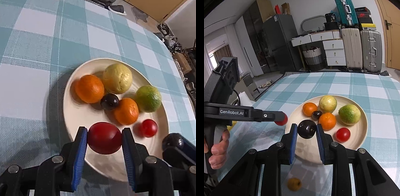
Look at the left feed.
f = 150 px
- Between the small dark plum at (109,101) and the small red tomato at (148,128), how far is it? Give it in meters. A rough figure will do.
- 0.09 metres
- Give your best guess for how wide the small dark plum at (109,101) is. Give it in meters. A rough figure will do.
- 0.03 metres
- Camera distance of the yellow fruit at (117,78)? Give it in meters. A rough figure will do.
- 0.22 metres
